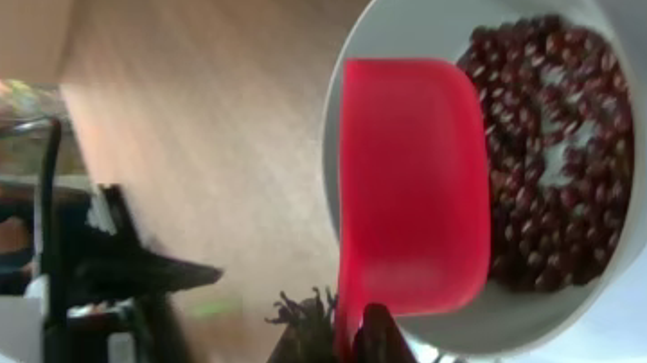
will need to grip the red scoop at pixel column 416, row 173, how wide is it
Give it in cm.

Something like 2.9 centimetres.

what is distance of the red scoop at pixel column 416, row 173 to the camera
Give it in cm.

About 10.9 centimetres.

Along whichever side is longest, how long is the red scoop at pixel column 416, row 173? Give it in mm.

It's about 50 millimetres long.

